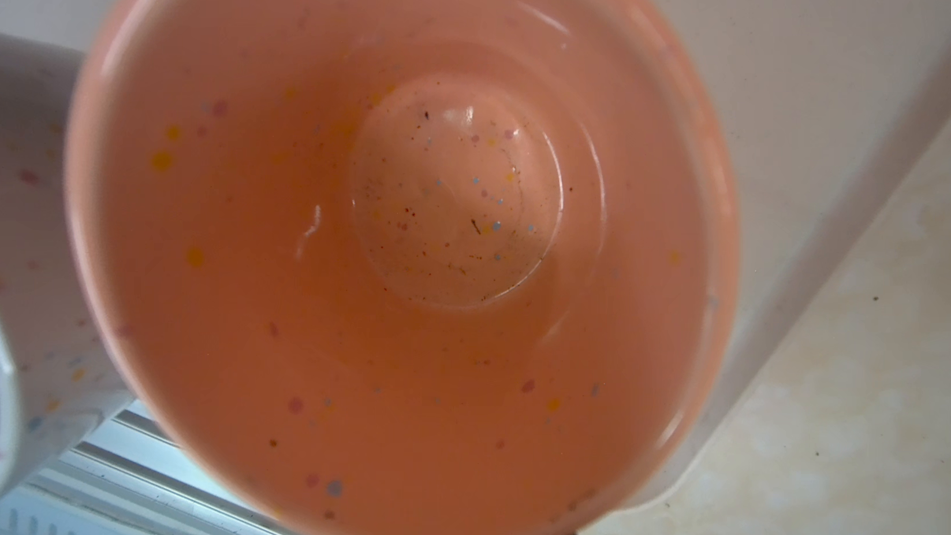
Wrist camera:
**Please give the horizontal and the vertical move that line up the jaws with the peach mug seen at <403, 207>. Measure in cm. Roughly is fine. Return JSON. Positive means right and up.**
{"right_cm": -2, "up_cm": 5}

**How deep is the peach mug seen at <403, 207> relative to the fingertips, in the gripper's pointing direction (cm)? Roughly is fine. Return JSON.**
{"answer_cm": 5}

